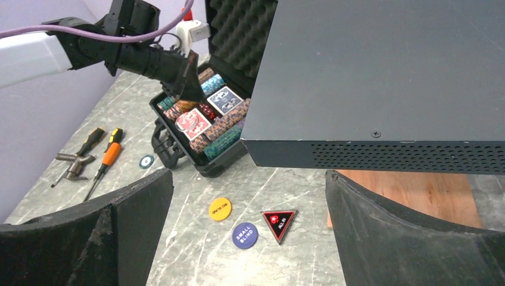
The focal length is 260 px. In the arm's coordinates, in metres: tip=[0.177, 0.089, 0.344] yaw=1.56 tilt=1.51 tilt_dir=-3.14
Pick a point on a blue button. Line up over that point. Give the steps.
Blue button: pixel (245, 235)
Spot straight below the gripper: (313, 275)
Offset right in the picture: about -0.116 m
Offset up in the picture: about 0.071 m
Picture right, in the arm's axes = (cos(yaw), sin(yaw)) = (cos(1.56), sin(1.56)) = (0.011, 1.000)
Picture up, in the arm's axes = (-sin(yaw), cos(yaw)) = (-1.000, 0.011)
Move = offset right * picture right + offset up * picture up = -0.116 * (0.011, 1.000) + 0.071 * (-1.000, 0.011) = (-0.072, -0.115) m
Goal = tip + move = (0.177, 0.089) + (-0.072, -0.115) = (0.105, -0.026) m
Distance to move = sqrt((-0.072)^2 + (-0.115)^2) = 0.136 m
Lined up before moving (within 0.02 m)? 0.136 >= 0.02, so no
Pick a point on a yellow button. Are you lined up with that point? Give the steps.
Yellow button: pixel (219, 210)
Spot straight below the gripper: (313, 275)
Offset right in the picture: about -0.171 m
Offset up in the picture: about 0.125 m
Picture right, in the arm's axes = (cos(yaw), sin(yaw)) = (cos(1.56), sin(1.56)) = (0.011, 1.000)
Picture up, in the arm's axes = (-sin(yaw), cos(yaw)) = (-1.000, 0.011)
Move = offset right * picture right + offset up * picture up = -0.171 * (0.011, 1.000) + 0.125 * (-1.000, 0.011) = (-0.127, -0.170) m
Goal = tip + move = (0.177, 0.089) + (-0.127, -0.170) = (0.050, -0.081) m
Distance to move = sqrt((-0.127)^2 + (-0.170)^2) = 0.212 m
Lined up (within 0.02 m)? 0.212 >= 0.02, so no
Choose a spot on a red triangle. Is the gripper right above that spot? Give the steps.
Red triangle: pixel (279, 221)
Spot straight below the gripper: (313, 275)
Offset right in the picture: about -0.051 m
Offset up in the picture: about 0.089 m
Picture right, in the arm's axes = (cos(yaw), sin(yaw)) = (cos(1.56), sin(1.56)) = (0.011, 1.000)
Picture up, in the arm's axes = (-sin(yaw), cos(yaw)) = (-1.000, 0.011)
Move = offset right * picture right + offset up * picture up = -0.051 * (0.011, 1.000) + 0.089 * (-1.000, 0.011) = (-0.090, -0.050) m
Goal = tip + move = (0.177, 0.089) + (-0.090, -0.050) = (0.087, 0.039) m
Distance to move = sqrt((-0.090)^2 + (-0.050)^2) = 0.103 m
Lined up (within 0.02 m)? 0.103 >= 0.02, so no
